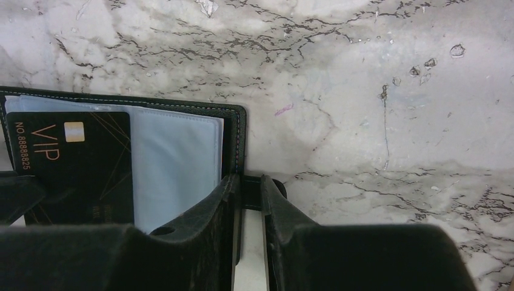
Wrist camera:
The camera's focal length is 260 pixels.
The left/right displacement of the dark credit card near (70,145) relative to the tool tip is 9.6cm left.
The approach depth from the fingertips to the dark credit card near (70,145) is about 0.9cm.
